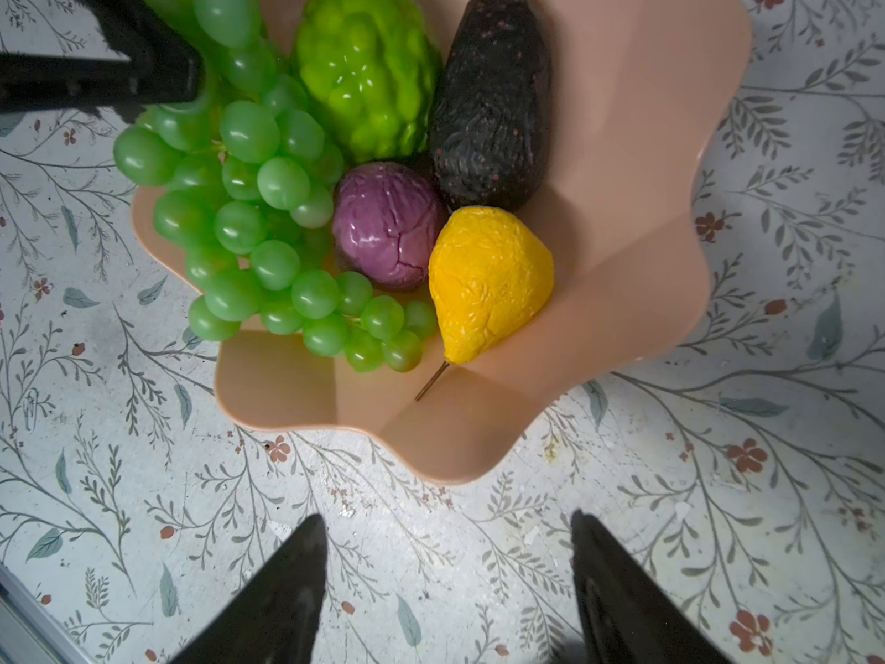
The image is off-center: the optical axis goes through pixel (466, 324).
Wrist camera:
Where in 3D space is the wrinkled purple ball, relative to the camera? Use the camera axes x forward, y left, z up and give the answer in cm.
15.5, 2.7, 4.7

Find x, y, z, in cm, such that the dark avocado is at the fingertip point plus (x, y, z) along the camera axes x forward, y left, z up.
5.5, -1.6, 12.7

